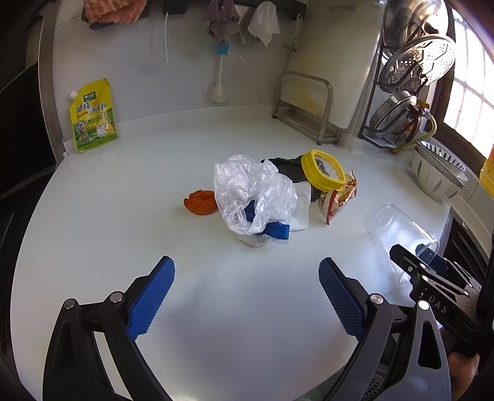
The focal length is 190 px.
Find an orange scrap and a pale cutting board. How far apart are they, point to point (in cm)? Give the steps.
Orange scrap: pixel (199, 202), depth ~ 21.6 cm
Pale cutting board: pixel (333, 61), depth ~ 32.5 cm
Difference across the image ~ 43.9 cm
Depth difference = 32.5 - 21.6 = 10.9 cm
Straight-line distance = sqrt(difference across the image**2 + depth difference**2) = sqrt(43.9**2 + 10.9**2) = 45.2 cm
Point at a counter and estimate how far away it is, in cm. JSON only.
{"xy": [123, 247], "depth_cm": 17.8}
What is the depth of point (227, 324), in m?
0.14
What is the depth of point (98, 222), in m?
0.20
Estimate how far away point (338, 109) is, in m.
0.36
